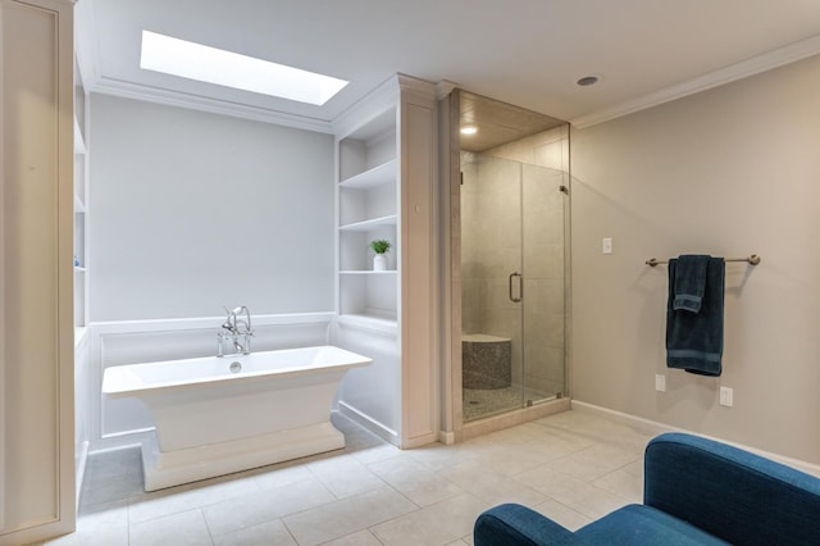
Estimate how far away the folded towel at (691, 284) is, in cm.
293.6
